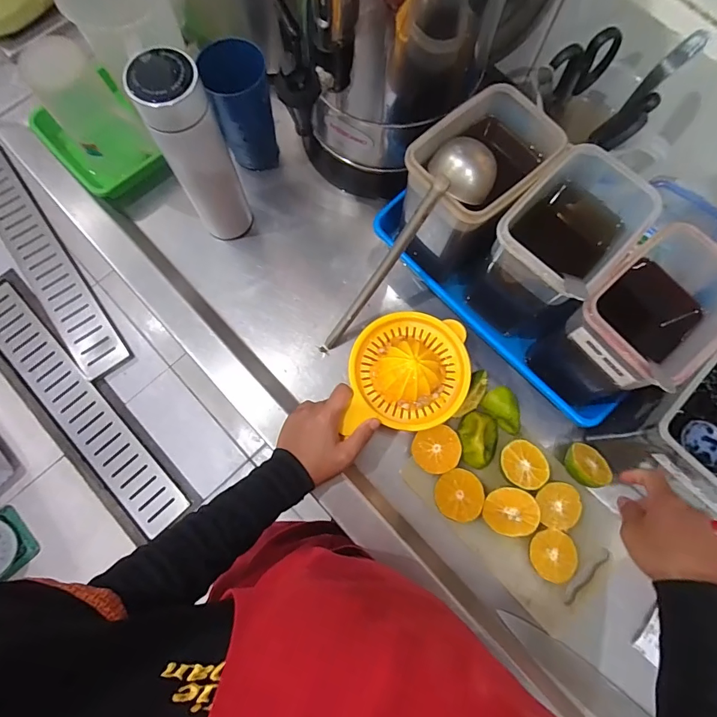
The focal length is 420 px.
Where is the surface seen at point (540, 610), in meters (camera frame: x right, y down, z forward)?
(0.197, 0.273, 0.459)

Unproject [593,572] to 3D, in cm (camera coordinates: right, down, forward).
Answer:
(26.4, 24.0, 47.5)

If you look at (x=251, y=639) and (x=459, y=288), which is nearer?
(x=251, y=639)

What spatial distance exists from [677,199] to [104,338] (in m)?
1.384

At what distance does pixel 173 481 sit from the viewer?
1.245 meters

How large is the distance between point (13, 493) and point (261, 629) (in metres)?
1.372

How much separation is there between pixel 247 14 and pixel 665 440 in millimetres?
682

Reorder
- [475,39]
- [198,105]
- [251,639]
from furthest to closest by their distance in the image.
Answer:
[475,39] > [198,105] > [251,639]

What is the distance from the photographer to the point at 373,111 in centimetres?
50.0

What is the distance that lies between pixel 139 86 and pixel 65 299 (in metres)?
1.154

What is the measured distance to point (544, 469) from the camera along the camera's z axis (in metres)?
0.470

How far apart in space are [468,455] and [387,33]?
0.447 meters

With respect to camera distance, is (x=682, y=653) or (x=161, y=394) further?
(x=161, y=394)

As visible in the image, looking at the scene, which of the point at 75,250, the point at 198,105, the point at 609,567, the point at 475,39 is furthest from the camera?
the point at 75,250

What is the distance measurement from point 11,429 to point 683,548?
1.553 m

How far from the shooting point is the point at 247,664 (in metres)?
0.203

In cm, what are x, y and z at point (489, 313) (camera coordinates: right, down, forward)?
(16.4, -5.7, 52.9)

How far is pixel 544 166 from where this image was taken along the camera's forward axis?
0.398 m

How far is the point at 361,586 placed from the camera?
0.307 m

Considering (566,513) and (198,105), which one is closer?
(198,105)

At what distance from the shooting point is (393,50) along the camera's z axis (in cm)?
43.2

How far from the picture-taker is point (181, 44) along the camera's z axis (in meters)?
0.507

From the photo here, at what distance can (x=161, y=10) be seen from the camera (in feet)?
1.516
